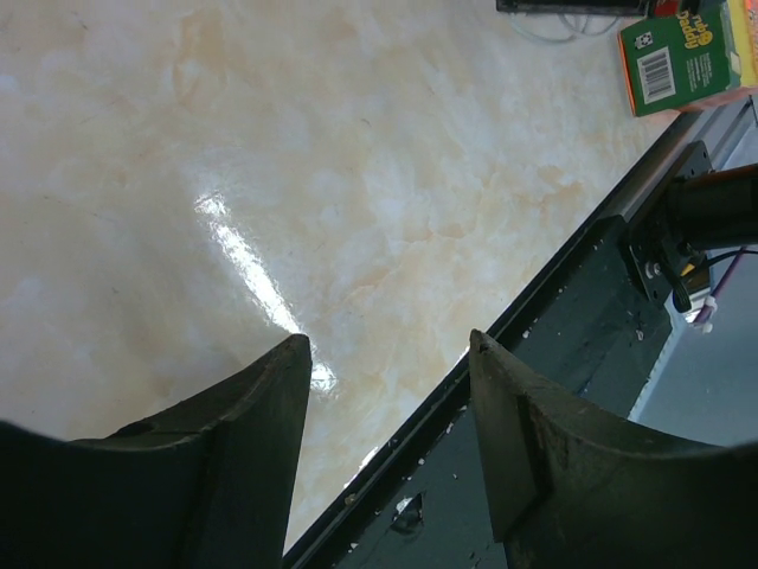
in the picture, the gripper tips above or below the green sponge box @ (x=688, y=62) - below
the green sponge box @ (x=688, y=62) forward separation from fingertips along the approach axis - 26.4 cm
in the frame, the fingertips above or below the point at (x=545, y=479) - above
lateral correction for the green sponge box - right
